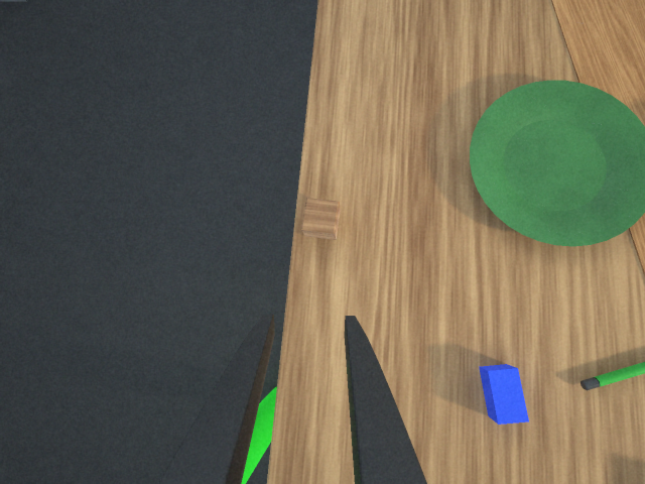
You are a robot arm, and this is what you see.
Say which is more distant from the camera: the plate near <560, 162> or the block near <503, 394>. The plate
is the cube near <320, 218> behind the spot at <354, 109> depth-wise No
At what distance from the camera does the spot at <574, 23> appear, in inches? 15.1 inches
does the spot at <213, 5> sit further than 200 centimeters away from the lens No
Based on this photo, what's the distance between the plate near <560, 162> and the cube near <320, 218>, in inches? 10.1 inches
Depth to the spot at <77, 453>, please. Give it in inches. 48.1 inches
